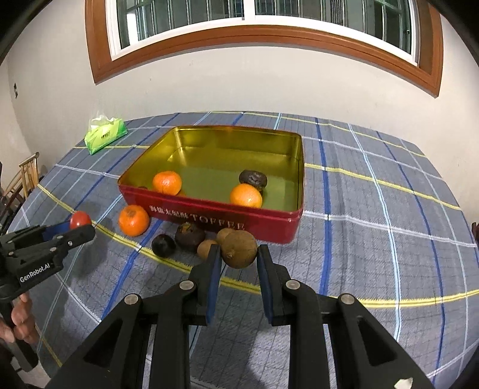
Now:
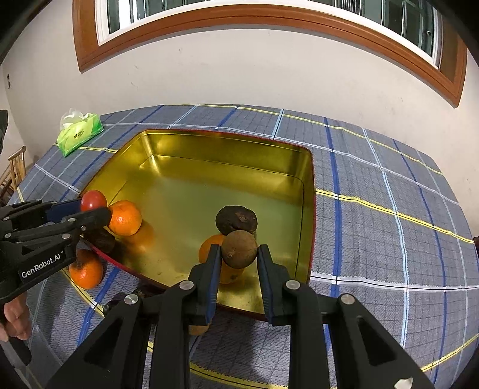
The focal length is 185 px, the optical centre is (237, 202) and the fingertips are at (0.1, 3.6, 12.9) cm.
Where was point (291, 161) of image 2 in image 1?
[288, 145]
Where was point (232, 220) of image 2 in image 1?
[248, 176]
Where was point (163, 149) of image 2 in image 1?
[190, 141]
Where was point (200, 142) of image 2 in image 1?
[218, 135]
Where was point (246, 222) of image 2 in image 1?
[258, 181]
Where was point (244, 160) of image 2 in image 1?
[252, 147]
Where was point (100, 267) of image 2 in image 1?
[148, 217]
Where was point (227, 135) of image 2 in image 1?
[239, 127]
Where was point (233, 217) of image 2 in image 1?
[249, 177]
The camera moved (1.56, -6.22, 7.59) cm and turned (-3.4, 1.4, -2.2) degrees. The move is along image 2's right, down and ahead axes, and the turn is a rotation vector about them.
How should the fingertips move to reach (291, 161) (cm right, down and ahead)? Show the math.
Same point in image 1: (288, 145)
Lens distortion: too large to triangulate
Estimated depth ≈ 21.1 cm
Right of the camera ≈ 6.4 cm
Down from the camera ≈ -5.0 cm
Offset = (right, down, depth) - fingertips = (6.4, -5.0, 21.1) - (0.1, 3.6, 12.9) = (6.3, -8.6, 8.2) cm
Is that point where the fingertips would close? no
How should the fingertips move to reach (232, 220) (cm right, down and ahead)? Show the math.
Same point in image 1: (248, 176)
Lens distortion: small
With the camera's turn undone = (248, 176) rotated by (3.4, -1.4, 2.2) degrees = (245, 165)
Disparity in y = 165 - 220 = -55 px
Pixels from centre = 165 - 202 = -37 px
Depth = (focal length × move down - pixels from centre × move ahead) / disparity = (185 × (-6.22) - (-37) × 7.59) / (-55) = (-1150.7 - (-280.83)) / (-55) = -869.87 / (-55) = 15.8 cm
Right of the camera = (x - centre x) × depth / focal length = (232 - 237) × 15.8 / 185 = -0.4 cm
Down from the camera = (y - centre y) × depth / focal length = (220 - 202) × 15.8 / 185 = 1.5 cm
Offset = (right, down, depth) - fingertips = (-0.4, 1.5, 15.8) - (0.1, 3.6, 12.9) = (-0.5, -2.1, 2.9) cm
Is that point where the fingertips would close? no
